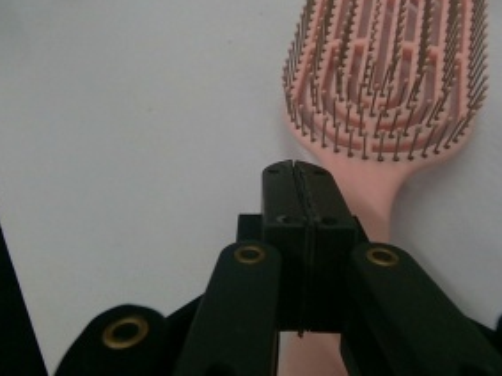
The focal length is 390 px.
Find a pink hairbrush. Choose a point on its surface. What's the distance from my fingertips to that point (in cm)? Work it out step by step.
Where the fingertips would meet: at (285, 185), depth ≈ 11.2 cm
Pink hairbrush: at (387, 78), depth ≈ 14.3 cm
Ahead = object depth - fingertip depth = 14.3 - 11.2 = 3.1 cm
Right of the fingertips ≈ 4.0 cm
Down from the fingertips ≈ -3.8 cm
Straight-line distance = √(ahead² + right² + down²) = √(3.1² + 4.0² + (-3.8)²) = 6.3 cm
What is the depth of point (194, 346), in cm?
5.0
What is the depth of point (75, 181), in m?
0.17
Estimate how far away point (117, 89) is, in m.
0.19
